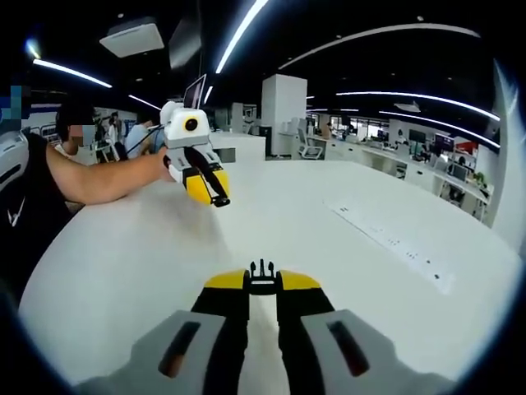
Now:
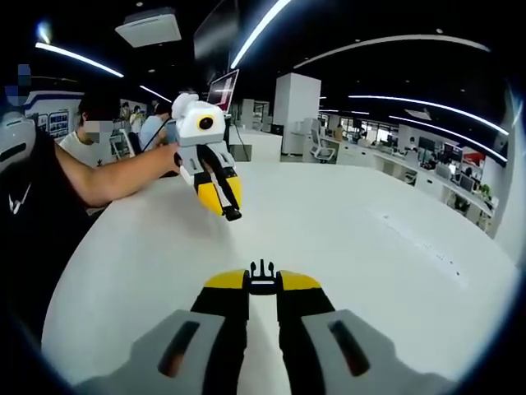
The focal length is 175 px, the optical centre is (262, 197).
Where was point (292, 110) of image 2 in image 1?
[279, 111]
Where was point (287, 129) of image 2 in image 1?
[275, 130]
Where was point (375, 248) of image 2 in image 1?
[310, 246]
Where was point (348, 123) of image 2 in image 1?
[338, 121]
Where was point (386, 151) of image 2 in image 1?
[376, 145]
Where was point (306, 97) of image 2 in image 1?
[293, 97]
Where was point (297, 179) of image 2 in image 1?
[253, 177]
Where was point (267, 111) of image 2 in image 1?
[255, 114]
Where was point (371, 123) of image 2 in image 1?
[361, 120]
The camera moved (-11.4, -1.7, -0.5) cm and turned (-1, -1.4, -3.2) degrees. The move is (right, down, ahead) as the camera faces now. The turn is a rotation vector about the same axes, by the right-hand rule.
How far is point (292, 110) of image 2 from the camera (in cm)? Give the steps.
Same point in image 1: (279, 111)
Lens distortion: too large to triangulate
Depth ≈ 426.2 cm
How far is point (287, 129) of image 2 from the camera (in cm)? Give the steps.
Same point in image 1: (275, 130)
Lens distortion: small
With the camera's turn undone = (275, 130) rotated by (1, 1.4, 3.2) degrees = (283, 127)
Parallax in x = 283 - 287 = -4 px, too small to triangulate
Depth ≈ 444.6 cm
